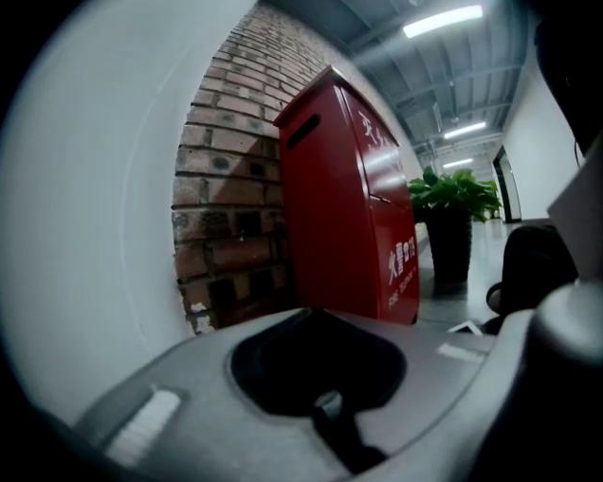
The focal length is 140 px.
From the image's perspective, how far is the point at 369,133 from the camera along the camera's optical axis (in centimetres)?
20.6

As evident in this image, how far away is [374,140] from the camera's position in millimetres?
217

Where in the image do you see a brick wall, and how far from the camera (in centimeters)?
[234, 187], 25.9 centimeters

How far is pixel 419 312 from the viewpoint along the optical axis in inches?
15.43

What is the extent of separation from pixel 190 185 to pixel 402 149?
2259 millimetres

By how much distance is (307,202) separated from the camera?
248 mm

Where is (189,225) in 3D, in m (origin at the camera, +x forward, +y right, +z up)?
(0.208, -0.191, 0.025)

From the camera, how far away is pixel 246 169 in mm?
275

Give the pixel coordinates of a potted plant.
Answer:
[453,203]

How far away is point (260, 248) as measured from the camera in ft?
0.936

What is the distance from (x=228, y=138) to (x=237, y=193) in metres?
0.129

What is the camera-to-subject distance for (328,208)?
211mm

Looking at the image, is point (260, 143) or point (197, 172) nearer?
point (197, 172)

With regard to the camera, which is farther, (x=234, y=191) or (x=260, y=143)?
(x=260, y=143)

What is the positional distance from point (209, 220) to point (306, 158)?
8.16 inches

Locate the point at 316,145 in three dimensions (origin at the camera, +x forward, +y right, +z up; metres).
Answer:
(0.215, 0.024, 0.163)

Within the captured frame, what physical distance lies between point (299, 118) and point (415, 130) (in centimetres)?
389.8

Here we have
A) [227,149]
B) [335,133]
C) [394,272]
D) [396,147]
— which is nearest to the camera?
[335,133]

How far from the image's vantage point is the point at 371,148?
0.198 meters
